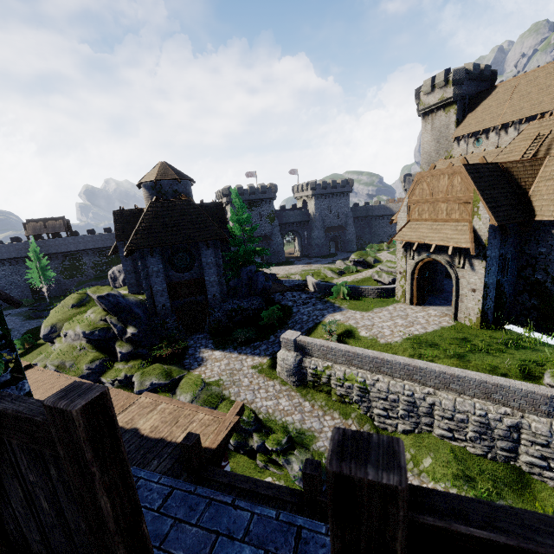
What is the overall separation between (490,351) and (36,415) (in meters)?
17.4

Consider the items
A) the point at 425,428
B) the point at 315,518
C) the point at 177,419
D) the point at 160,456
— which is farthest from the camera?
the point at 425,428

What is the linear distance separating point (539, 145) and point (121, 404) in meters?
28.3

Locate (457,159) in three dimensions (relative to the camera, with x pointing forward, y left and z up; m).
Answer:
(37.56, -24.47, 15.91)

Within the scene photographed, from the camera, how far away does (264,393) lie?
16.3 m

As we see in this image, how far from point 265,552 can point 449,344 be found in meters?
15.8

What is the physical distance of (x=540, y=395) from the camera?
35.3 feet

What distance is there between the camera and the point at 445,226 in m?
16.4

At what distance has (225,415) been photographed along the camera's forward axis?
28.8 ft

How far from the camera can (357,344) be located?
16453 mm

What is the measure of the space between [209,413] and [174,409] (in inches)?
52.1

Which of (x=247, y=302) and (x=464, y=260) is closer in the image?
(x=464, y=260)

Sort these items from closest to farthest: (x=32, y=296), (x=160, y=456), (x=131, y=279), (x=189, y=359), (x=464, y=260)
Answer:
(x=160, y=456), (x=464, y=260), (x=189, y=359), (x=131, y=279), (x=32, y=296)

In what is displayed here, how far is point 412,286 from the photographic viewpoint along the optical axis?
64.6ft

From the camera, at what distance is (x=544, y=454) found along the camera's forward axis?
10.8 meters

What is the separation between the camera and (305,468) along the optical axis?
5699 mm

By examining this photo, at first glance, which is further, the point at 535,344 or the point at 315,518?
the point at 535,344

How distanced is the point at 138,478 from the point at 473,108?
51256 millimetres

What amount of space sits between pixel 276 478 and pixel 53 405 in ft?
48.8

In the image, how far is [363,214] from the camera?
233ft

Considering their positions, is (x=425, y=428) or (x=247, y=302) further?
(x=247, y=302)

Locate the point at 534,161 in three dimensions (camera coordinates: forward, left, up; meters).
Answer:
(15.45, -14.37, 6.45)

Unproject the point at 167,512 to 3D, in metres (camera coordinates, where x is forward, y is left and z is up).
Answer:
(2.21, 0.87, -1.87)
